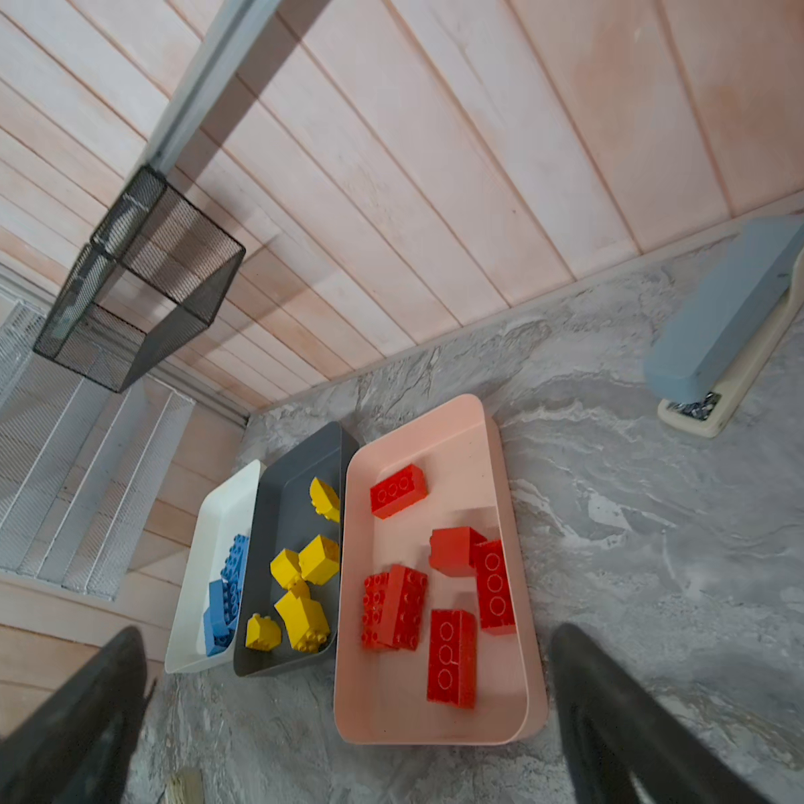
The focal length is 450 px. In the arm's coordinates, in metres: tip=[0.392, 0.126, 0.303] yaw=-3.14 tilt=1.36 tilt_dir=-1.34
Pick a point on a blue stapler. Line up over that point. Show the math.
Blue stapler: pixel (719, 339)
Going straight down, the gripper lands at: (731, 782)
Gap right in the picture ≈ 0.114 m, ignoring height (the point only appears left of the landing spot because of the viewpoint)
Gap up in the picture ≈ 0.191 m
Picture right, in the arm's axes = (cos(yaw), sin(yaw)) = (cos(-3.14), sin(-3.14)) = (-1.000, -0.002)
Picture up, in the arm's axes = (-sin(yaw), cos(yaw)) = (0.002, -1.000)
Move = gap right * picture right + gap up * picture up = 0.114 * (-1.000, -0.002) + 0.191 * (0.002, -1.000) = (-0.114, -0.191) m
Goal = tip + move = (0.392, 0.126) + (-0.114, -0.191) = (0.278, -0.065) m
Distance to move = sqrt((-0.114)^2 + (-0.191)^2) = 0.222 m
Already lined up (within 0.02 m)? 0.222 >= 0.02, so no
